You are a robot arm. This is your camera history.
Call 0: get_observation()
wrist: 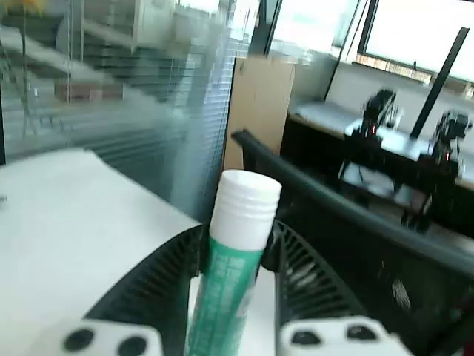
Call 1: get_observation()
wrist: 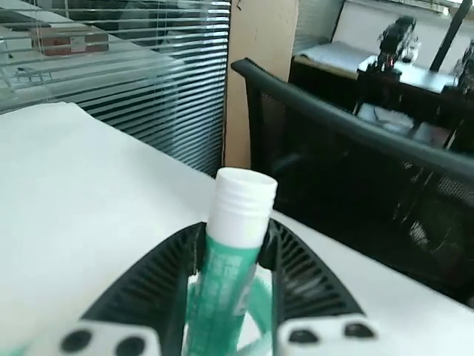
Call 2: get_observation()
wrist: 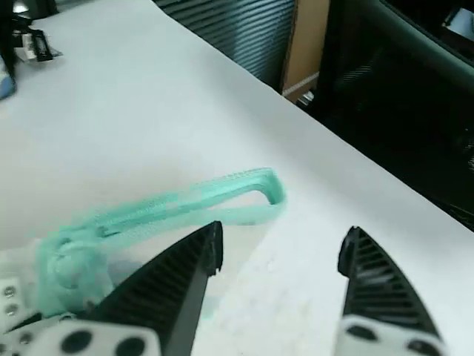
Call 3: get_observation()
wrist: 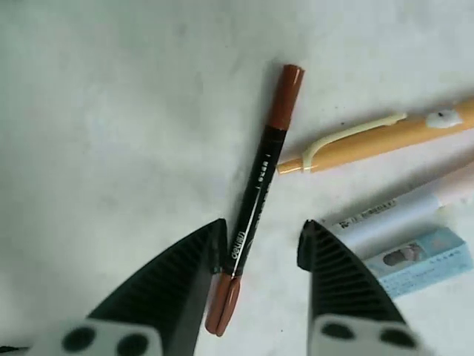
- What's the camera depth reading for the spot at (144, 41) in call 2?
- That's 56.1 cm.
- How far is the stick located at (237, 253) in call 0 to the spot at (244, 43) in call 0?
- It's about 112.9 cm.
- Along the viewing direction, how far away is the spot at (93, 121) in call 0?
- Around 81.9 cm.
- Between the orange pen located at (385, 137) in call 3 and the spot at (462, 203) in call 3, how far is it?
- It's about 5.9 cm.
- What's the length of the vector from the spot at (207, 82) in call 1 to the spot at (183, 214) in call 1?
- Around 70.3 cm.
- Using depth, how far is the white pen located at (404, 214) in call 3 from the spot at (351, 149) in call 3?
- Just about 4.6 cm.
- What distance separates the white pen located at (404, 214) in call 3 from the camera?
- I'd say 16.5 cm.
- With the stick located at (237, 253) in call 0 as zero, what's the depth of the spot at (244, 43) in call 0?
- I'd say 101.9 cm.
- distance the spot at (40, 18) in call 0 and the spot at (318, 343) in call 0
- ~77.2 cm
